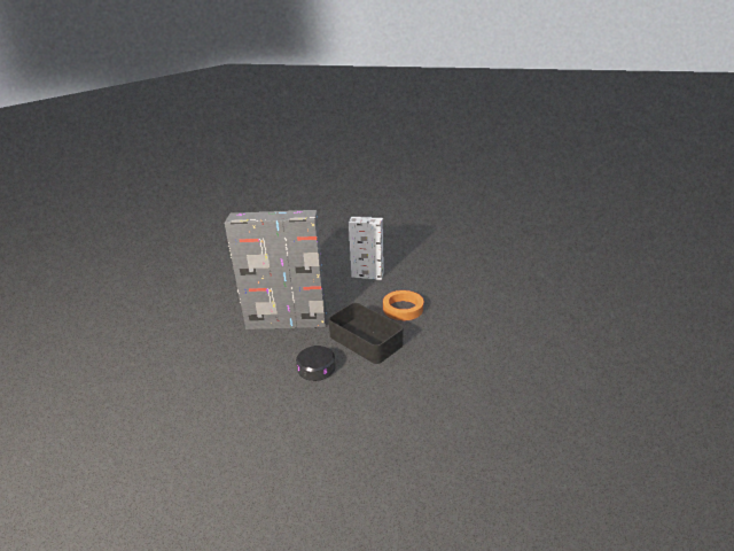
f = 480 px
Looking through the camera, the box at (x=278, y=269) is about 110.6 centimetres away.
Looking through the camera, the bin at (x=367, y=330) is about 117.2 centimetres away.
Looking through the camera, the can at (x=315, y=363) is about 102.2 centimetres away.
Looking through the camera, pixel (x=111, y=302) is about 132.5 centimetres away.
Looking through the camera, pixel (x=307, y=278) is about 112.0 centimetres away.
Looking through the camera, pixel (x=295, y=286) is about 113.0 centimetres away.
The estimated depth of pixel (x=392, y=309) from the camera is 120.8 centimetres.
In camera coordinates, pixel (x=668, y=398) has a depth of 95.3 centimetres.
